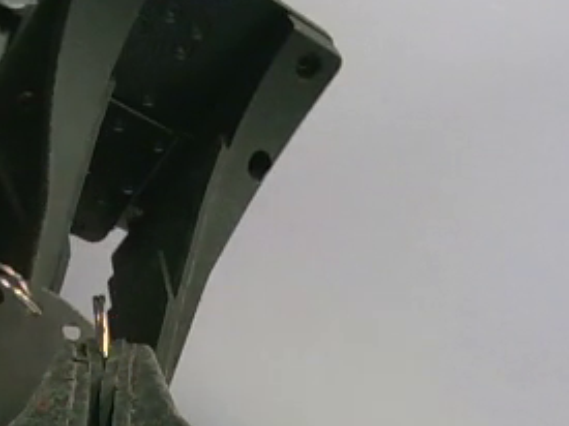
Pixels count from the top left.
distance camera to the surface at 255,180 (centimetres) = 24.4
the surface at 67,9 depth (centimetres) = 20.9
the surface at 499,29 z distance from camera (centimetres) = 68.9
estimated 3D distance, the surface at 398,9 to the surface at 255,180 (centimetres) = 47.5
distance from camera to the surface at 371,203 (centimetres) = 74.8
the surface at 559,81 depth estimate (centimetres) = 70.5
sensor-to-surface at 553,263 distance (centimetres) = 76.7
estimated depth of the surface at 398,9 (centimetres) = 68.3
